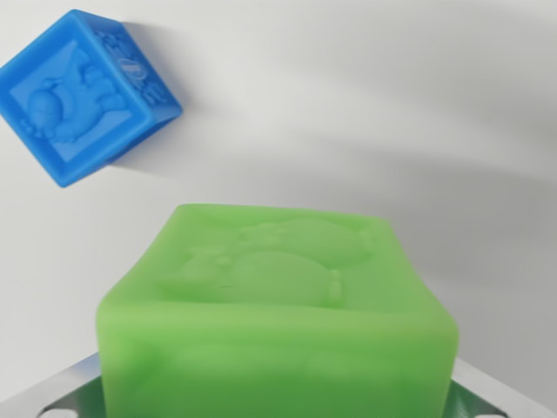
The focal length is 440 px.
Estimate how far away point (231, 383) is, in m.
0.074
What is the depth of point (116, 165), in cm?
24.5
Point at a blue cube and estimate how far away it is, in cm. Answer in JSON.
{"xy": [83, 96], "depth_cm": 18.9}
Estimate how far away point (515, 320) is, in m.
0.270
